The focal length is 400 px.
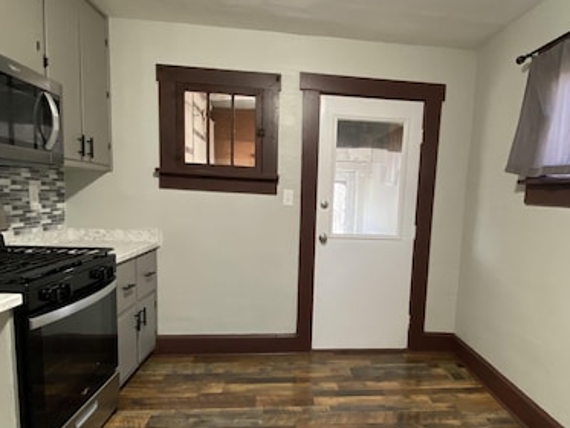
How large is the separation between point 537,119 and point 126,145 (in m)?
2.71

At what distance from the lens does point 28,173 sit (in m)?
2.70

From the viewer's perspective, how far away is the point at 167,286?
122 inches

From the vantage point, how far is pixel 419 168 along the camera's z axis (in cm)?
303

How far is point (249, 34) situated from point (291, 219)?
4.46 feet

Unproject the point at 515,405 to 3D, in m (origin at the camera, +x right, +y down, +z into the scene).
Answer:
(1.38, 1.15, 2.12)

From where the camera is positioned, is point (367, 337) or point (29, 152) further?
point (367, 337)

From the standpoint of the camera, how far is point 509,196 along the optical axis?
2386 mm

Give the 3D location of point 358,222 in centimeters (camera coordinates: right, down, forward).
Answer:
(60, 8, 307)

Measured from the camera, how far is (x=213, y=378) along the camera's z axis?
2.70 m

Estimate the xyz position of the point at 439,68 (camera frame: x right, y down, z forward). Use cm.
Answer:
(121, -111, 299)

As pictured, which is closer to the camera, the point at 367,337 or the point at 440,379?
the point at 440,379

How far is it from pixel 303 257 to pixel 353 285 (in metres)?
0.47

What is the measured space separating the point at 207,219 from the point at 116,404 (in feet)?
4.39

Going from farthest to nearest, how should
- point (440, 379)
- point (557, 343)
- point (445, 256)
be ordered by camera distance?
point (445, 256) → point (440, 379) → point (557, 343)

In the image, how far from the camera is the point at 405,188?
3.04m

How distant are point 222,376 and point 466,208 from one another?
87.6 inches

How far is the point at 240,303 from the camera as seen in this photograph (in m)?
3.12

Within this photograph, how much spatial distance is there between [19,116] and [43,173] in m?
1.02

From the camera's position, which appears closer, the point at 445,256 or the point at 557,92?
the point at 557,92

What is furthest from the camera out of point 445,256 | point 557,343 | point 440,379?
point 445,256

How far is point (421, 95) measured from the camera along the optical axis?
2.98 meters

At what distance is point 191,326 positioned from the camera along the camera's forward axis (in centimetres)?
312
